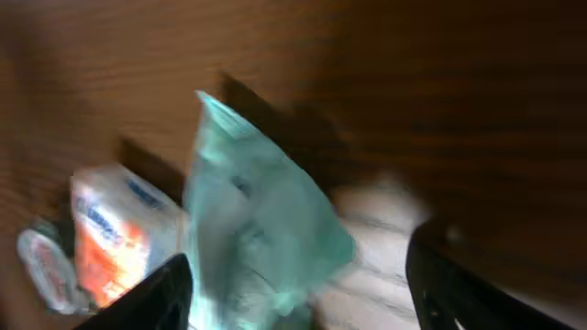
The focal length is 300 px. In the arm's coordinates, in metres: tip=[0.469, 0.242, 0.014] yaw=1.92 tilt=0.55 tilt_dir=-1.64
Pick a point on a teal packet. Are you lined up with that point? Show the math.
Teal packet: at (257, 220)
Where the gripper would land: (290, 272)
Error right in the image ≈ -0.004 m
Error up in the image ≈ 0.022 m
Image right, in the arm's axes = (cos(yaw), sin(yaw)) = (cos(1.92), sin(1.92)) = (-0.342, 0.940)
Image up, in the arm's axes = (-sin(yaw), cos(yaw)) = (-0.940, -0.342)
Move = error right * image right + error up * image up = -0.004 * (-0.342, 0.940) + 0.022 * (-0.940, -0.342) = (-0.019, -0.011) m
Goal = tip + move = (0.469, 0.242) + (-0.019, -0.011) = (0.450, 0.231) m
Length of the move = sqrt((-0.019)^2 + (-0.011)^2) = 0.022 m
Lined up (within 0.02 m)? 0.022 >= 0.02, so no
